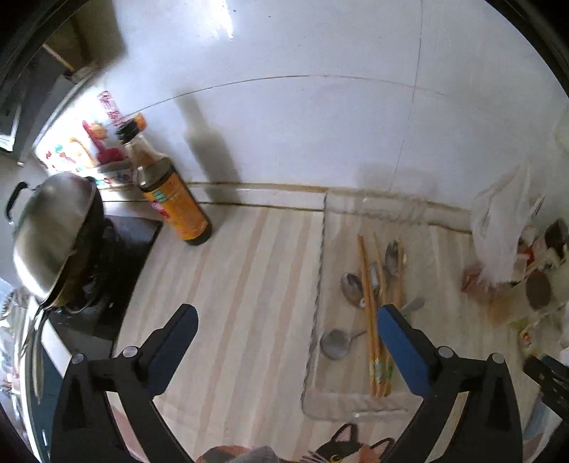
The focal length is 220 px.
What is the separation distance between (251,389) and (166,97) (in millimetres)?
418

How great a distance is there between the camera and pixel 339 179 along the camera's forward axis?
1.023 feet

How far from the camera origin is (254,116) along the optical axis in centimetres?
24.7

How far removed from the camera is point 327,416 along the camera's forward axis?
206 mm

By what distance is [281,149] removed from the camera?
0.944 feet

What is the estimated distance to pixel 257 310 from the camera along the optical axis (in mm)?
293

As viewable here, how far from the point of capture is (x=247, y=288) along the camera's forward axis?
0.31 m

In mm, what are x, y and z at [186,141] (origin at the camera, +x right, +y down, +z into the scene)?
(-163, -163, 300)

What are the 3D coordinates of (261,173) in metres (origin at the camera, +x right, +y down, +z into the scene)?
(-0.040, -0.112, 0.339)

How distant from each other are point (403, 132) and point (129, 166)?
1.685ft

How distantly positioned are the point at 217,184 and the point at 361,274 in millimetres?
291

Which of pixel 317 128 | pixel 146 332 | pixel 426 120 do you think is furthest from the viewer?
pixel 146 332

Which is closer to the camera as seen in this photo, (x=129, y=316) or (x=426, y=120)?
(x=426, y=120)

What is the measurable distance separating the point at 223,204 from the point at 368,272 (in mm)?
288

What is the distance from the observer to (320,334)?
0.27 metres

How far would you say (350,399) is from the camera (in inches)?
8.47

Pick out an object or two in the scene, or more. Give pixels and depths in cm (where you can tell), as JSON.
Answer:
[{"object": "clear plastic tray", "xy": [322, 271]}, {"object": "white plastic bag", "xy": [501, 231]}, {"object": "steel lid", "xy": [53, 238]}, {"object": "soy sauce bottle", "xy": [171, 199], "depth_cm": 26.6}]

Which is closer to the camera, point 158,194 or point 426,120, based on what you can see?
point 426,120
